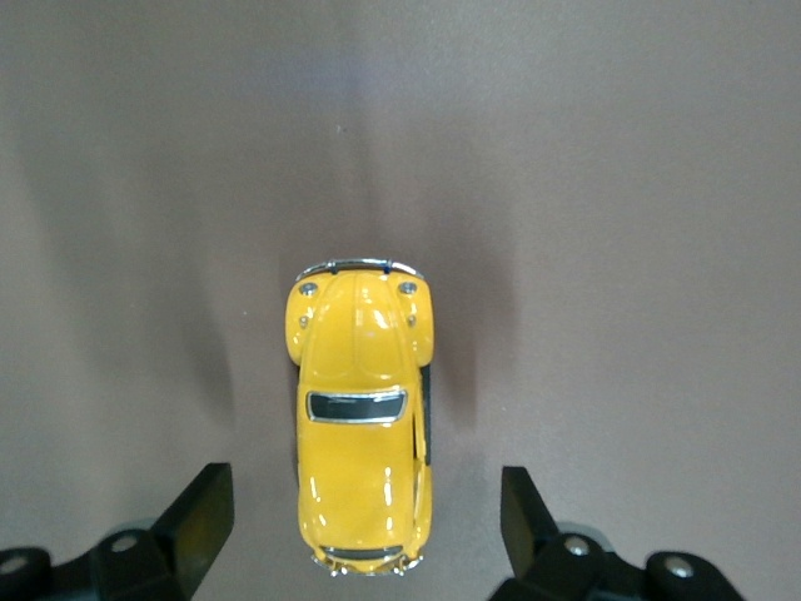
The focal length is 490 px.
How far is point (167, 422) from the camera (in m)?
0.176
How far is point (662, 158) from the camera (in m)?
0.158
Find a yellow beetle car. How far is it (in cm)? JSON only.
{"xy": [359, 316], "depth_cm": 14.4}
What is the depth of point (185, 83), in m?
0.154
